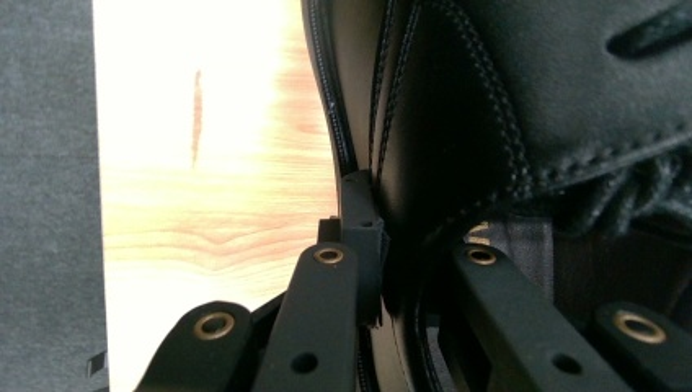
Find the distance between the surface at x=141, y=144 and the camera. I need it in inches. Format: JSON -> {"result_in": 11.6}
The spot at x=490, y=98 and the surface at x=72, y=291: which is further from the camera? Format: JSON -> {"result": "surface at x=72, y=291"}
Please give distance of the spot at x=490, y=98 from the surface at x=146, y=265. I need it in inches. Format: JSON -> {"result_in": 12.8}
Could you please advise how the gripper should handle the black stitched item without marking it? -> Please hold it gently by its edge with light pressure, and avoid dragging the fingertips across its smooth surface.
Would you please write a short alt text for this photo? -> A close-up view of dark gripper fingers at the edge of a black, leather-like item with visible stitching.
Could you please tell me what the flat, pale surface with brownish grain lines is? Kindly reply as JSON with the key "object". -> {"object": "wood-grain board or tabletop"}
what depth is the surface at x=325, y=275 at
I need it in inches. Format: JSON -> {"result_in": 2.8}
